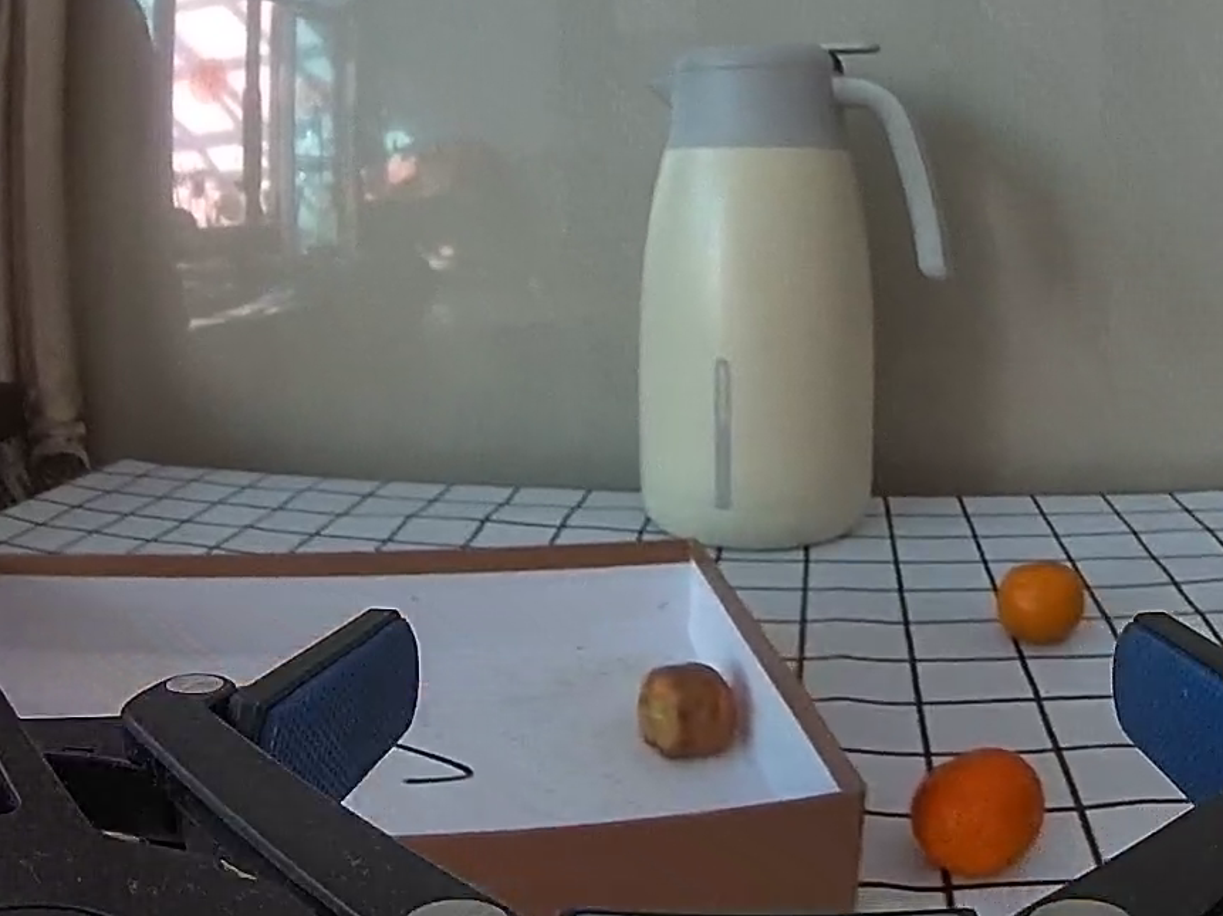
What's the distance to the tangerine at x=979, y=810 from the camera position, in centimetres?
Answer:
Around 27.7 centimetres
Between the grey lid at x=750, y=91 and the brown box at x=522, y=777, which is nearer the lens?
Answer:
The brown box
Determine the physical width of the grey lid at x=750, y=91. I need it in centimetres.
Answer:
Around 5.4 centimetres
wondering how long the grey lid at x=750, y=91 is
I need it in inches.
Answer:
Around 3.5 inches
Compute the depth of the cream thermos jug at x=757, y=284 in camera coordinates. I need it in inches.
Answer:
Around 21.9 inches
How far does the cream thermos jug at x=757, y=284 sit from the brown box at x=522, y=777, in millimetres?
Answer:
Around 297 millimetres
